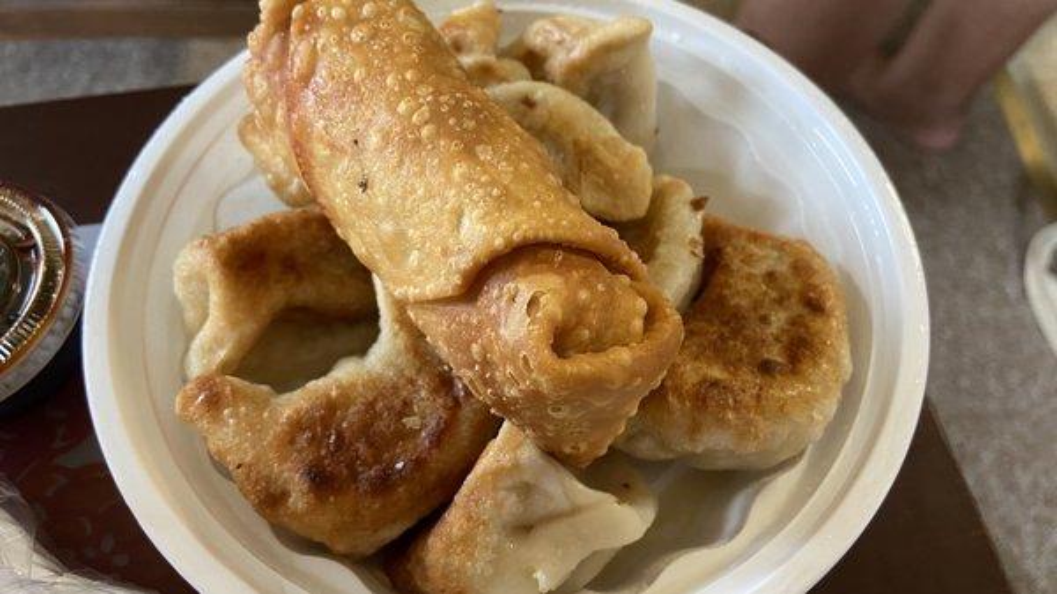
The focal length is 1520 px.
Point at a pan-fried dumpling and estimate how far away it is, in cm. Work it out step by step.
Position in the image: (749, 358)
Opposite edges: (696, 466), (804, 242)
Size in pixels = sqrt((804 - 696)**2 + (466 - 242)**2) = 249 px
Physical size ~ 5.0 cm
Depth = focal length * physical size / size in pixels = 1520 * 5.0 / 249 = 30.5 cm
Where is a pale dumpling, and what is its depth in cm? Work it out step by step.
Position in the image: (582, 148)
Opposite edges: (506, 83), (645, 210)
Size in pixels = sqrt((645 - 506)**2 + (210 - 83)**2) = 188 px
Physical size ~ 3.9 cm
Depth = focal length * physical size / size in pixels = 1520 * 3.9 / 188 = 31.5 cm
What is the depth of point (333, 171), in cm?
27.9
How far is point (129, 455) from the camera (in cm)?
29.5
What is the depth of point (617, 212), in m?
0.32
